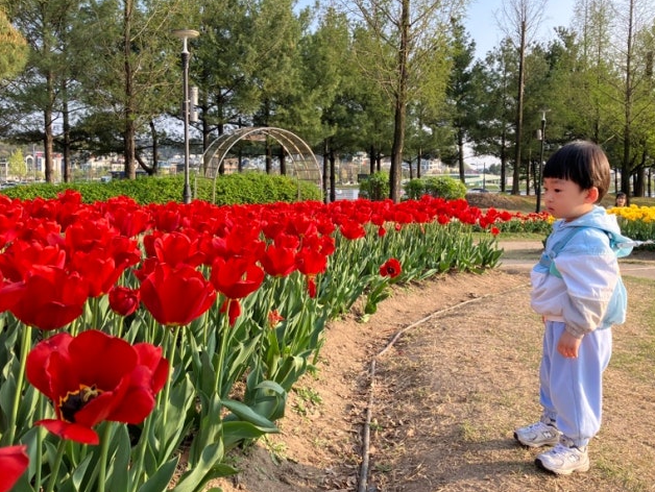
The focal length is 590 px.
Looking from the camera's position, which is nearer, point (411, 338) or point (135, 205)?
point (135, 205)

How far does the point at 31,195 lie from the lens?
1277 cm

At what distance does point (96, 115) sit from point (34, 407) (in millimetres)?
24057

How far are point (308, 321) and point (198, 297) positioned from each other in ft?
5.97

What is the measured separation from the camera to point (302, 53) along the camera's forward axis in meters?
29.1

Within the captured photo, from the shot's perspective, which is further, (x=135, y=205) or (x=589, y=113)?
(x=589, y=113)

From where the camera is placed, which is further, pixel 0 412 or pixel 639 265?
pixel 639 265

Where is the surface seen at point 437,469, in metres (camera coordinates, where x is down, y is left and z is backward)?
(1.05, -0.52, -2.82)

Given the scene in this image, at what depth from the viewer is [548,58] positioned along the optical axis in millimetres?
42047

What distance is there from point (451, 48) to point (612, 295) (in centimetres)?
1489

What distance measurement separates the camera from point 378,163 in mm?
35907

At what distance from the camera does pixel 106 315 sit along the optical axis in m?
2.54

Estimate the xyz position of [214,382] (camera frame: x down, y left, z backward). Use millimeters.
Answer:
(479, 399, -2086)

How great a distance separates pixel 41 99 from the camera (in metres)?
21.8

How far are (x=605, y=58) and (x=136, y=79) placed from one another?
21.8 m

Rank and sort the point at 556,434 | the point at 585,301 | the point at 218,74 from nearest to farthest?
the point at 585,301 → the point at 556,434 → the point at 218,74

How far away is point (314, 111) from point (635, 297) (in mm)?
22168

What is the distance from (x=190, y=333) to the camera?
216cm

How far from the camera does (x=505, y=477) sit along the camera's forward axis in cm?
269

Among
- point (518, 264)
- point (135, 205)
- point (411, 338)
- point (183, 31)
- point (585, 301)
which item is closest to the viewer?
point (585, 301)

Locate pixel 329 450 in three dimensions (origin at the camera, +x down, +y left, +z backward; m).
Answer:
(1.04, -0.01, -3.02)

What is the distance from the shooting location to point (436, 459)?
2925mm

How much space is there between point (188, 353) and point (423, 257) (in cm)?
520
